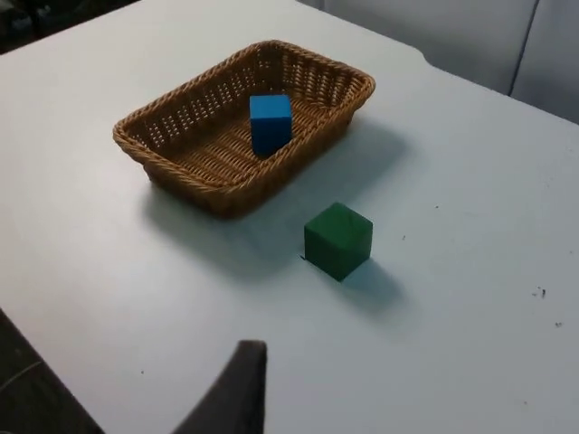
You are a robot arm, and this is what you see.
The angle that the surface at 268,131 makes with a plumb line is 0°.
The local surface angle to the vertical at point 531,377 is 90°.
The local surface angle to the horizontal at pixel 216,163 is 1°.
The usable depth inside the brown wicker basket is 6.0cm.
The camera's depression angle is 44°.
